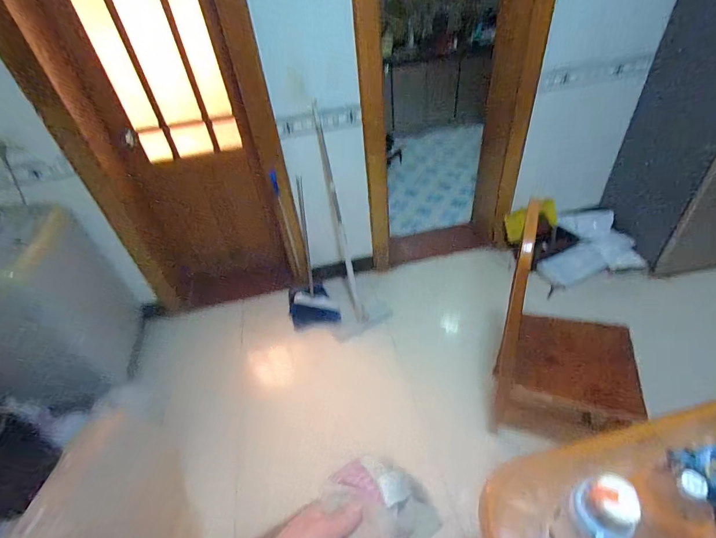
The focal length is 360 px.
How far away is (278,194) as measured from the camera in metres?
1.85

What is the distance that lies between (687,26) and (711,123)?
477 millimetres

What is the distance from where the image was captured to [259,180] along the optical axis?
206.8cm

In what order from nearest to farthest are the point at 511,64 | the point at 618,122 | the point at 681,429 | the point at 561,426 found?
the point at 681,429 < the point at 561,426 < the point at 511,64 < the point at 618,122

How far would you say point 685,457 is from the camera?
612 millimetres

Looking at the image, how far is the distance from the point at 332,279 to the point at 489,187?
111.2 centimetres

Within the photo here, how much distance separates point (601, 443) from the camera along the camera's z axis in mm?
796

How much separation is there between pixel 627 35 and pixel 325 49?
1579mm

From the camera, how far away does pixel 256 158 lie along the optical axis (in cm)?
196.9

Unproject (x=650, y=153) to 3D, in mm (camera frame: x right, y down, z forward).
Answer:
(1655, -655, 2048)

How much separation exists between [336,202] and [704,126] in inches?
72.32

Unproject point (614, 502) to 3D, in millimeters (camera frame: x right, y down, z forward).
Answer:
(328, 299, 462)

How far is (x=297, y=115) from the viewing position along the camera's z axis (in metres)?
1.65

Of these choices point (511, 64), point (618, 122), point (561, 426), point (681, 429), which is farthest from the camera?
point (618, 122)

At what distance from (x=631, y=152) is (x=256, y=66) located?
2.15 m

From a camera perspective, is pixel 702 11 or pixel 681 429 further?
pixel 702 11

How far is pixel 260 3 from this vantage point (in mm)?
1357

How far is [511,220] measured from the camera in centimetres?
217.2

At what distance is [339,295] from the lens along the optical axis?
6.655 ft

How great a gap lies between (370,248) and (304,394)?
0.90 m

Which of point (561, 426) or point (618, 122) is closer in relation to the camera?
point (561, 426)

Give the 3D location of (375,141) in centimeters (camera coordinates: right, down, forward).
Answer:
(8.6, -64.6, 182.9)

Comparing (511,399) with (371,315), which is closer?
(511,399)
